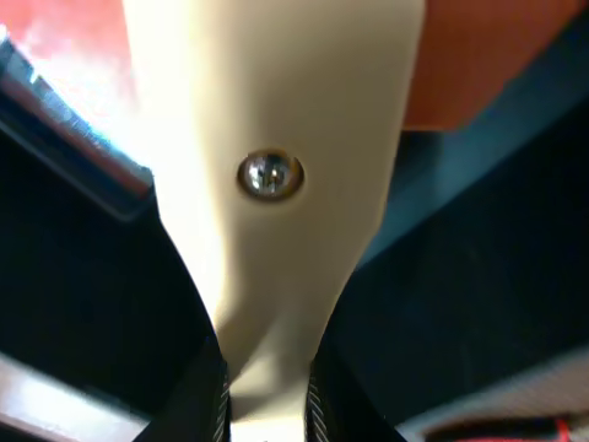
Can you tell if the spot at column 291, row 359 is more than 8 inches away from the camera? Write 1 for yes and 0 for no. 0
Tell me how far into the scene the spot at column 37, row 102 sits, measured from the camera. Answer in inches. 5.2
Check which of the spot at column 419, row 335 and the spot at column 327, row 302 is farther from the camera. spot at column 419, row 335
